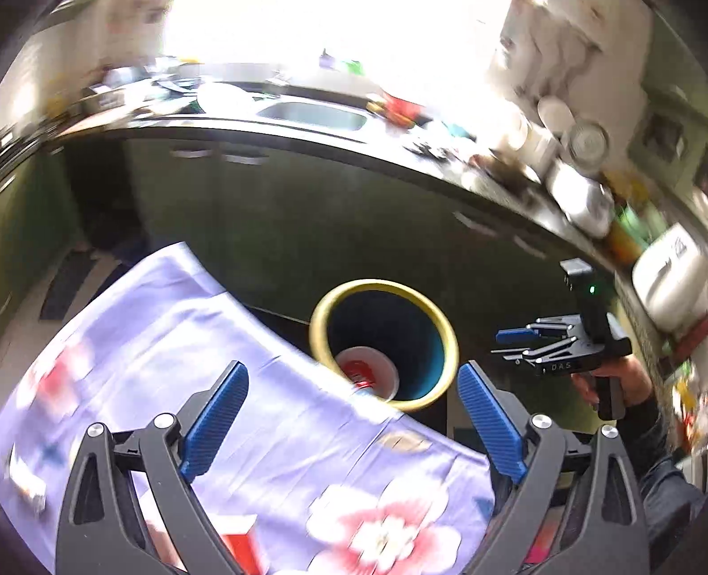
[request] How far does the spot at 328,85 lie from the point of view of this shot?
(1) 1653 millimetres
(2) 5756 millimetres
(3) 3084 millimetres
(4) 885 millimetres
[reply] (4) 885 millimetres
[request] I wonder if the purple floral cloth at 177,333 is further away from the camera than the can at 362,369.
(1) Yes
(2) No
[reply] (2) No
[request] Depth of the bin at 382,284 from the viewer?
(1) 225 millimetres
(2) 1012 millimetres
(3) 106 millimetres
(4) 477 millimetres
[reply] (4) 477 millimetres
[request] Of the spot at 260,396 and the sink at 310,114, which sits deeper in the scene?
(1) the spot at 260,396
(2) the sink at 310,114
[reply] (2) the sink at 310,114
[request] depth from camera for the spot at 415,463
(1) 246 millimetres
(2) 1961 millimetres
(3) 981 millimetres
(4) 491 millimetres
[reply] (1) 246 millimetres
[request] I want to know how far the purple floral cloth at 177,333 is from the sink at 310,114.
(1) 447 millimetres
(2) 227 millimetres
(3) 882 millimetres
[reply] (3) 882 millimetres
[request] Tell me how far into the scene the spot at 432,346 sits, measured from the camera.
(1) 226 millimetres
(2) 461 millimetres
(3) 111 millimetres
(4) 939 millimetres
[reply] (2) 461 millimetres
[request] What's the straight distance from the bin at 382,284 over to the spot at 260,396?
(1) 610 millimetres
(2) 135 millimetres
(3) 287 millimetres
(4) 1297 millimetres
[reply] (3) 287 millimetres
